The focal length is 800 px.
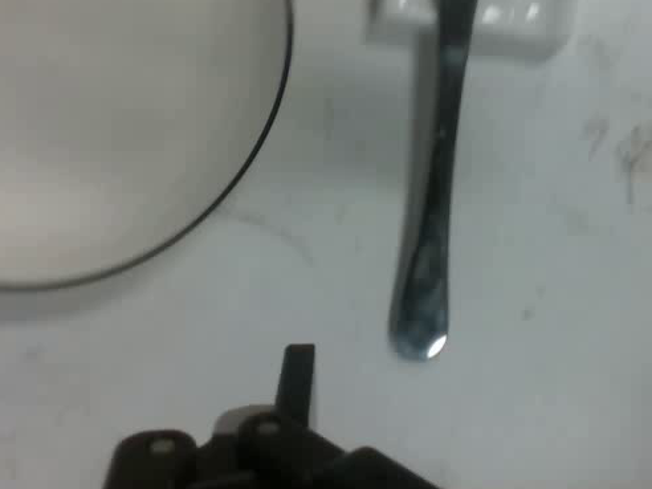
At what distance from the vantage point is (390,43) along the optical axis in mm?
303

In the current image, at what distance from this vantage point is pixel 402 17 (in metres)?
0.290

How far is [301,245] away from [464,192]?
0.066 meters

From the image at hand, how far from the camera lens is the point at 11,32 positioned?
294mm

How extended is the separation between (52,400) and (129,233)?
0.068 meters

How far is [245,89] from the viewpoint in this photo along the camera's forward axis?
29.3cm

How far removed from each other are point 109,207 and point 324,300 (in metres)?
0.085

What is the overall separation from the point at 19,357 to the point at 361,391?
124 millimetres

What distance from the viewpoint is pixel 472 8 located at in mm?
288

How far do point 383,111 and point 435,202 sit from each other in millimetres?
40

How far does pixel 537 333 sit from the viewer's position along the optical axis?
0.306 metres

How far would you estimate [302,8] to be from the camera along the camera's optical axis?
302mm

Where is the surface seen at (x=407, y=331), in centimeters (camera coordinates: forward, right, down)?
(30.0, 3.1, 3.3)

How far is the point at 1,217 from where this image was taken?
0.946 feet

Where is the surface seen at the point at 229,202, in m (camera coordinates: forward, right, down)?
(0.300, -0.036, -0.016)

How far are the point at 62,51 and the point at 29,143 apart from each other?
36 millimetres

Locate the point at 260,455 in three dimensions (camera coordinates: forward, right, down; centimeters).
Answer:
(12.3, -1.0, 3.2)

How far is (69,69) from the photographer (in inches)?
11.63
